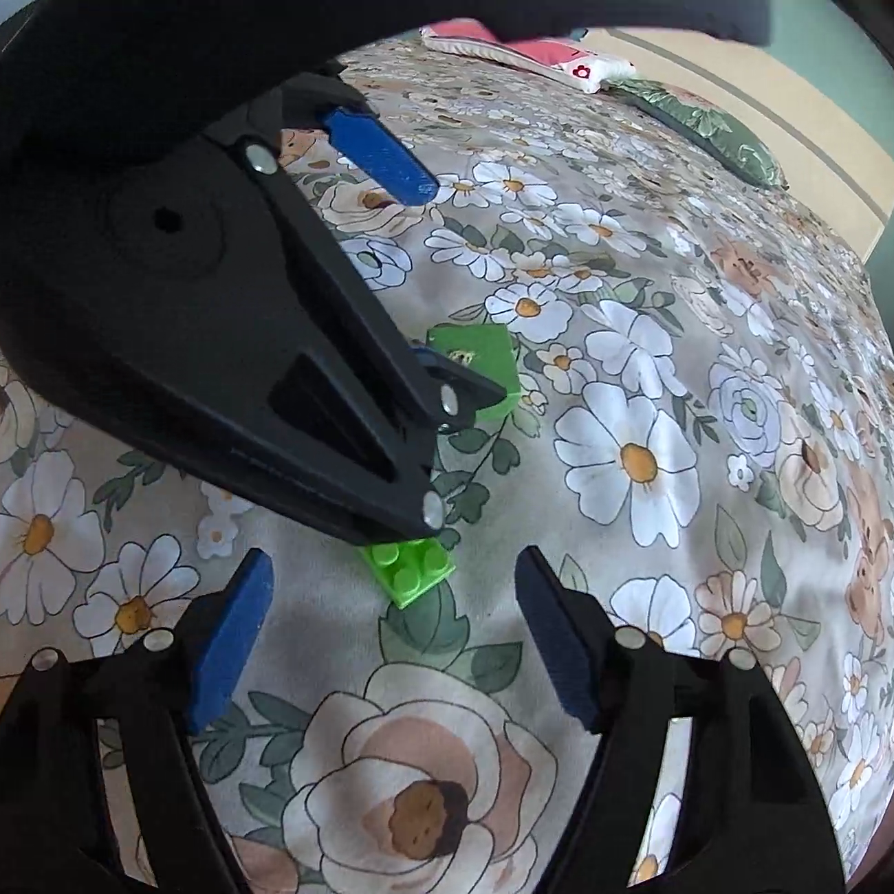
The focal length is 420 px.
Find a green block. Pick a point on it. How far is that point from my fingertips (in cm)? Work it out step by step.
Where the fingertips would meet: at (395, 567), depth ≈ 12.9 cm
Green block: at (406, 569), depth ≈ 12.1 cm
Forward = object depth − fingertip depth = 12.1 − 12.9 = -0.8 cm
Right of the fingertips ≈ 0.3 cm
Down from the fingertips ≈ -0.1 cm
Straight-line distance = √(forward² + right² + down²) = √((-0.8)² + 0.3² + (-0.1)²) = 0.9 cm
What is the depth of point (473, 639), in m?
0.128
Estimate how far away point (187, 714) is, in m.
0.057
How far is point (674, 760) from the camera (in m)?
0.099
